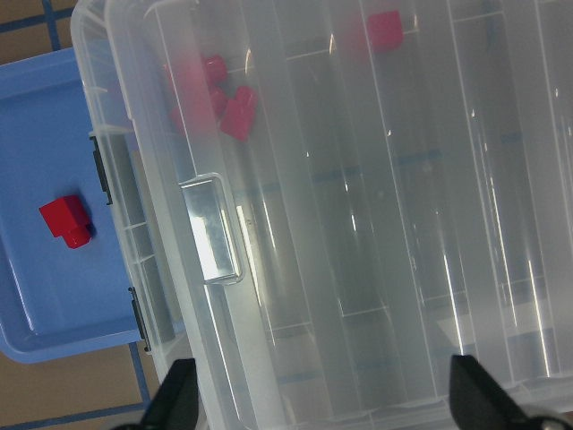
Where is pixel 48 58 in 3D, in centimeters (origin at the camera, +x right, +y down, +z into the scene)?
(-25.7, -16.9, 44.3)

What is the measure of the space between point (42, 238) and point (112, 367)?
0.584 feet

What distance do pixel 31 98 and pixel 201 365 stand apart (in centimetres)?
35.8

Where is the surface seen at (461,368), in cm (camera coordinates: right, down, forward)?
(5.6, 4.9, 13.4)

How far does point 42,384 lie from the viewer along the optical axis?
0.52 meters

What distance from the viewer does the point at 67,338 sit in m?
0.50

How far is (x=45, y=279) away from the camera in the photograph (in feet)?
1.64

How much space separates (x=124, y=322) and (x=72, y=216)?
139mm

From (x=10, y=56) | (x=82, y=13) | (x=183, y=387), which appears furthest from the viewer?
(x=10, y=56)

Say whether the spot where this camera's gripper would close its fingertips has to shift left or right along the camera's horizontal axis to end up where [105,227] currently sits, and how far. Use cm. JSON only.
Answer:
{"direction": "left", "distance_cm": 22.9}

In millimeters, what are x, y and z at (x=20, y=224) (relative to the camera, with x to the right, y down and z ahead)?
(-319, 9, 492)

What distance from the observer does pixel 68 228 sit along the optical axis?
465mm

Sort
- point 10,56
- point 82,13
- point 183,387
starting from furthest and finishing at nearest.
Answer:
point 10,56 → point 82,13 → point 183,387

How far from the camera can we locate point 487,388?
0.12 metres

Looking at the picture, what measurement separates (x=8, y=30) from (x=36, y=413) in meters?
0.46

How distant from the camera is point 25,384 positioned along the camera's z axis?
517 mm

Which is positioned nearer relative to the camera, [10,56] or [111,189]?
[111,189]

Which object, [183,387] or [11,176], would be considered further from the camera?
[11,176]

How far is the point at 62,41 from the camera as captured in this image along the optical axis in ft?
1.53

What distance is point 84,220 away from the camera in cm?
48.0

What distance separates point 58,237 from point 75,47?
0.894 feet

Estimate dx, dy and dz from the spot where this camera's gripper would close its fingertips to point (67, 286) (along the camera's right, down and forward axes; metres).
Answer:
(-0.279, 0.026, 0.340)

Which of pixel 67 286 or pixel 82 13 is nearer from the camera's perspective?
pixel 82 13

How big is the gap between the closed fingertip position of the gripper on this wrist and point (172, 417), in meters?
0.06

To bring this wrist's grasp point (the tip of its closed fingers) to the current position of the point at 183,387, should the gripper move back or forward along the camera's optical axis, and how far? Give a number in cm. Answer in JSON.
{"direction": "back", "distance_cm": 3.2}

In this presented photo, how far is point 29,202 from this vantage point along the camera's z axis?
1.604ft

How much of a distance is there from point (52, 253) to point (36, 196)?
70 mm
